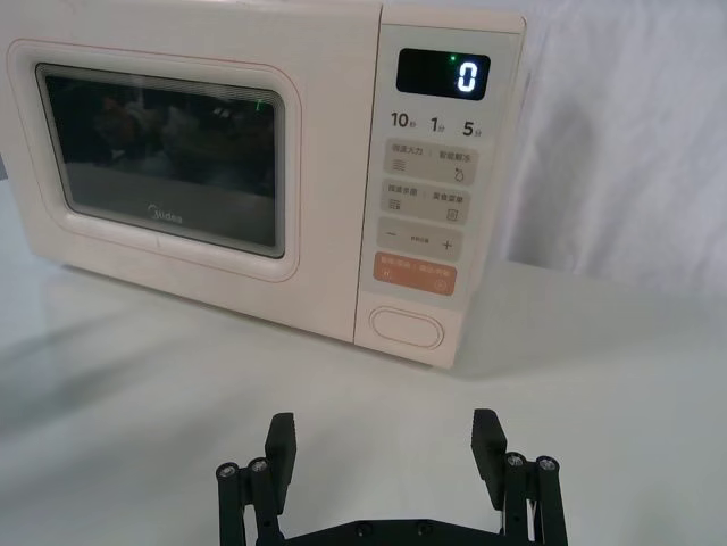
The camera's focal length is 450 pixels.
> Depth of the point at (219, 347) from the viewer? Use a full sentence.
From the viewpoint of this photo, the point at (219, 347) is 368 millimeters away.
> Depth of the point at (173, 452) from the viewer? Use a full sentence.
From the viewpoint of this photo, the point at (173, 452) is 277 millimeters away.
> Depth of the point at (592, 349) from the viewer? Use a full sentence.
From the viewpoint of this photo, the point at (592, 349) is 409 millimeters away.
> Depth of the point at (684, 402) from the viewer? Use a full sentence.
From the viewpoint of this photo, the point at (684, 402) is 355 millimeters away.
> Depth of the point at (698, 126) from the viewer? Use a full sentence.
From the viewpoint of this photo, the point at (698, 126) is 513 millimeters away.
> Depth of the point at (473, 503) from the viewer? Use a full sentence.
From the viewpoint of this photo, the point at (473, 503) is 263 millimeters away.
